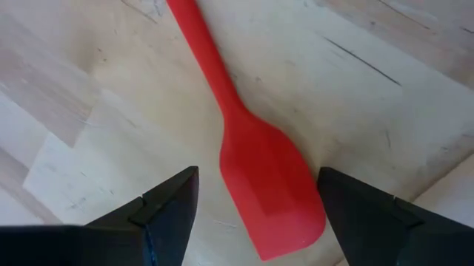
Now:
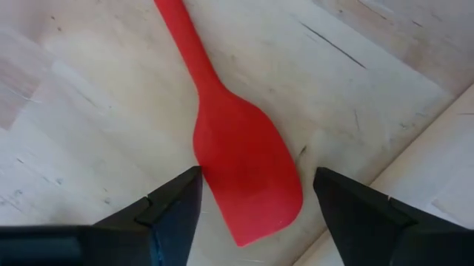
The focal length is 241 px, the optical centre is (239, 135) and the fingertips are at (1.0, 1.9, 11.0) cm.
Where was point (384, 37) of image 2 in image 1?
[425, 52]
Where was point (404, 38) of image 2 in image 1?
[449, 49]
